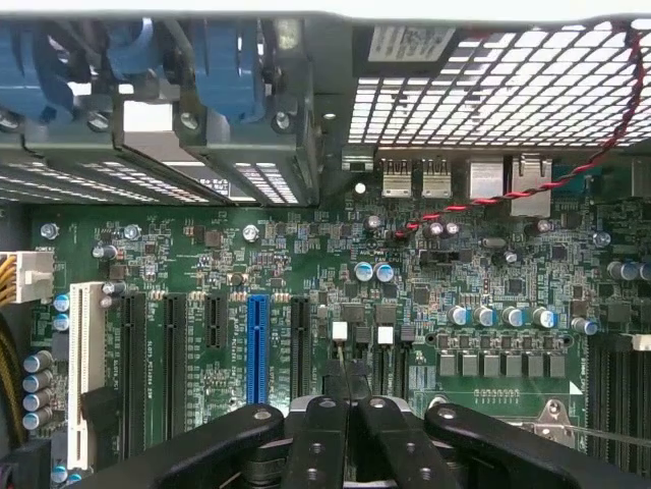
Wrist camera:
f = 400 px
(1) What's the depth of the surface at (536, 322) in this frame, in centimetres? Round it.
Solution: 19 centimetres
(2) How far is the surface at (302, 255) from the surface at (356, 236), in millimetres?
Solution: 28 millimetres
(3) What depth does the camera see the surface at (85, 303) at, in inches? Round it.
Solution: 7 inches
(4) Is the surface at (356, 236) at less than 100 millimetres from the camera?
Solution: No
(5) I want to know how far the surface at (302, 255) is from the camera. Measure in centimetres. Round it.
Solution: 20 centimetres
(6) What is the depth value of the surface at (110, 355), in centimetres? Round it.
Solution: 20 centimetres
